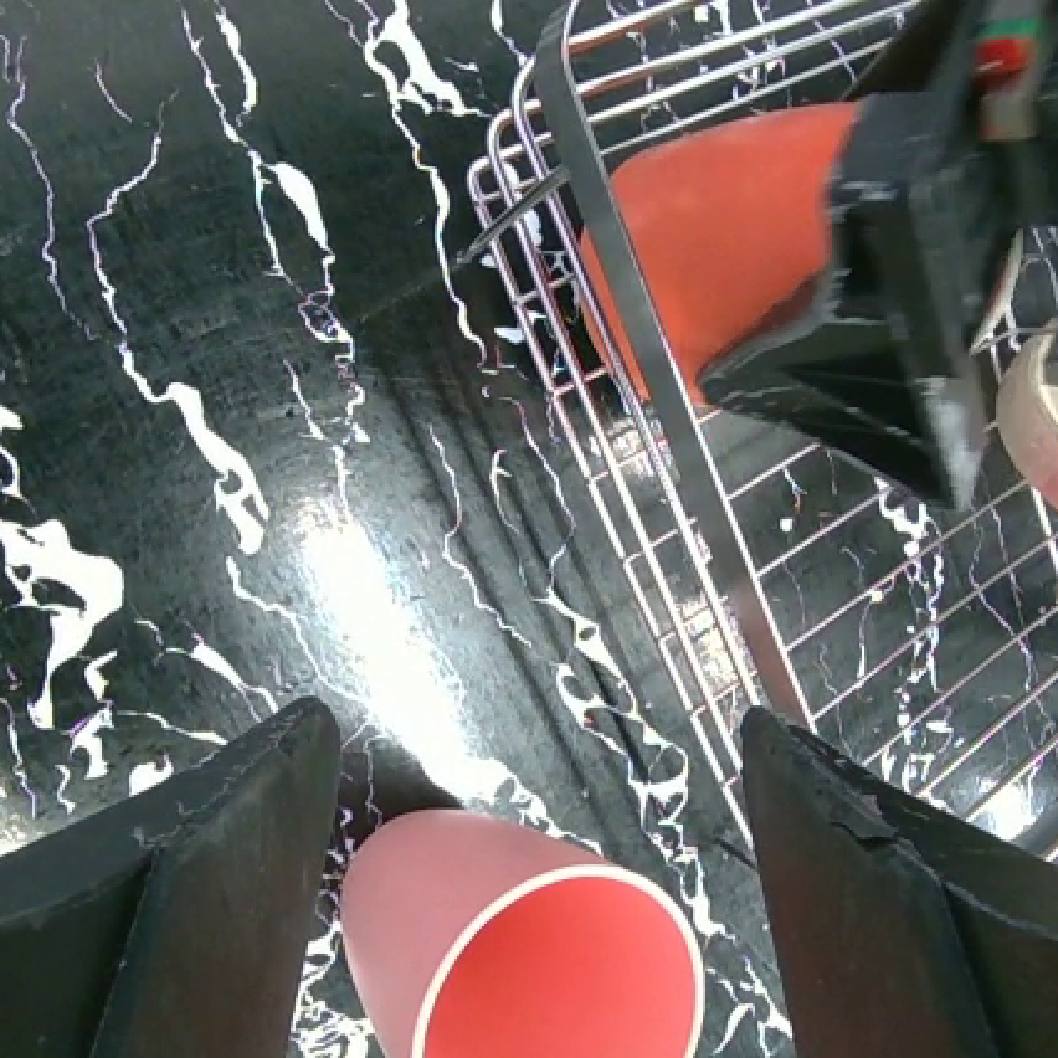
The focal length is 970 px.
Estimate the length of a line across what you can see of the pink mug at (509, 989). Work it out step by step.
Physical size: about 7.6 cm
Edge pixels: (384, 1052), (675, 907)
Apparent size = sqrt((675 - 384)^2 + (1052 - 907)^2) = 325 px
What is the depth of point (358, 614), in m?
0.30
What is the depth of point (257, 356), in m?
0.28
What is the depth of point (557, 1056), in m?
0.27
